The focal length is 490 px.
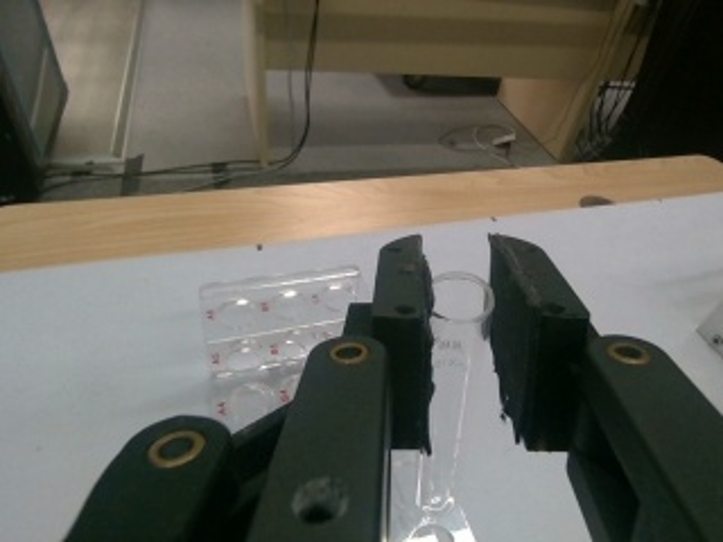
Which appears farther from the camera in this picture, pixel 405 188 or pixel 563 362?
pixel 405 188

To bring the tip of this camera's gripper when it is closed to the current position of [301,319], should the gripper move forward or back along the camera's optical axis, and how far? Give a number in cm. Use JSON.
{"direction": "forward", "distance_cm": 11.9}

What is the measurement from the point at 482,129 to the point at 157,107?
4.152 ft

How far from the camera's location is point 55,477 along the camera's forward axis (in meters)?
0.24

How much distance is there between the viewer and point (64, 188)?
145.0 cm

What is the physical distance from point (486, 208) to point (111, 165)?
4.651 feet

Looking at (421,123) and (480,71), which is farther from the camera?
(421,123)

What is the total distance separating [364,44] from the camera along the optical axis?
1.43 metres

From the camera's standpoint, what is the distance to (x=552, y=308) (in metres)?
0.08

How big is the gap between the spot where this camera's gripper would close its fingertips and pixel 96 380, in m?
0.24

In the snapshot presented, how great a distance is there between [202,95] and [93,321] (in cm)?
188.9

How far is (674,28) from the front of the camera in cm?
122.0

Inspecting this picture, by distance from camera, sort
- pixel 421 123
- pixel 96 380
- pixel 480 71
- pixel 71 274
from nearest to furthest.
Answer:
pixel 96 380, pixel 71 274, pixel 480 71, pixel 421 123

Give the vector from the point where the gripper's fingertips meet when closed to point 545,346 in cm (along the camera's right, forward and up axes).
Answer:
(0.9, -3.6, -0.6)

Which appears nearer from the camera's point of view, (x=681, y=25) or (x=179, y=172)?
(x=681, y=25)

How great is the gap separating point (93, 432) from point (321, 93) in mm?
2001

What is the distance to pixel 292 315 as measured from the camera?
9.12 inches

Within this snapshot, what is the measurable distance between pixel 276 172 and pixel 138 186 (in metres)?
0.40

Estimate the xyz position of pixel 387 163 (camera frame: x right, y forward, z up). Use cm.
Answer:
(9.5, 171.1, 37.5)

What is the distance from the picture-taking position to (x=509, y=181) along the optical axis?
507 millimetres

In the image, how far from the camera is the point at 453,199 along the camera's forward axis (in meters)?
0.47

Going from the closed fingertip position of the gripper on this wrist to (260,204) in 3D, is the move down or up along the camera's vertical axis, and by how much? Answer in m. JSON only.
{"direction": "up", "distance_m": 0.064}

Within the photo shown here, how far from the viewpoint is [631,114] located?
1.38m

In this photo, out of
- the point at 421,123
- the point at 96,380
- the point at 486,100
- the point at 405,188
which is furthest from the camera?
the point at 486,100

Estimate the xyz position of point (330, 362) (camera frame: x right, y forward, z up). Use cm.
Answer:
(-0.4, 7.0, -1.3)

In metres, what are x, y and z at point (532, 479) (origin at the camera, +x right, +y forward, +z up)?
(0.091, 0.254, -0.112)

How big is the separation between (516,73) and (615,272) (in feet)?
4.65
